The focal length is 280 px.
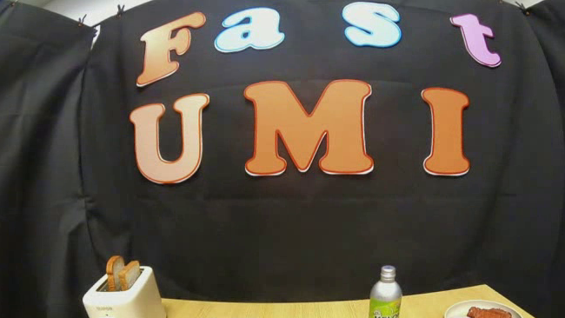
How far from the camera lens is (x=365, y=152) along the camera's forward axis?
2.446 ft

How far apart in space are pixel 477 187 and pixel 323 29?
2.317ft

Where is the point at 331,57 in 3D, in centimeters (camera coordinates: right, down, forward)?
(13.2, -34.9, 78.3)

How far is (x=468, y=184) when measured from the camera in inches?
27.54

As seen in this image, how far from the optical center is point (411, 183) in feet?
2.369

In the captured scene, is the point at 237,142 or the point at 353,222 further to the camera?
the point at 237,142

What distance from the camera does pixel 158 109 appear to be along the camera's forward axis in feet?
2.775

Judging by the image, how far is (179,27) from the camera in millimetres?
869

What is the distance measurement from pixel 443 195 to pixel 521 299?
1.904 feet

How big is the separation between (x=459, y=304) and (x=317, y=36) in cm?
91.0

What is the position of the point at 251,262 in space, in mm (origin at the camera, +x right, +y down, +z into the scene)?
(-93, 335, 760)

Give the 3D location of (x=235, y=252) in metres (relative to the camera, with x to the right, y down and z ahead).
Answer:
(-0.141, 0.301, 0.770)

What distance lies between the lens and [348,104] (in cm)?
76.1

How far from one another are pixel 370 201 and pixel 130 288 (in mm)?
625

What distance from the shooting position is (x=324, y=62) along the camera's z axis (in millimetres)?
784

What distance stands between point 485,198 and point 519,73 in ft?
1.831

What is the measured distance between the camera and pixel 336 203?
74.2 cm

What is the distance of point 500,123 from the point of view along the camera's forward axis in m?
0.704

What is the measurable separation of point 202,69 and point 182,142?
0.270 meters
